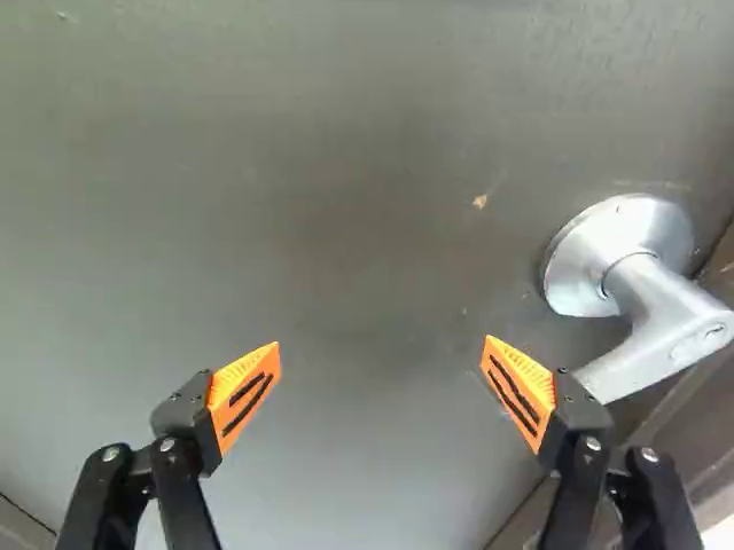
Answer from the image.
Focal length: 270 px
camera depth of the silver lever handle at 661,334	126 mm
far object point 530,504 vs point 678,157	point 530,504
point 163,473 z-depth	93 mm
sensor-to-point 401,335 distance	212 mm
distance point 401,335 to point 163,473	154 mm
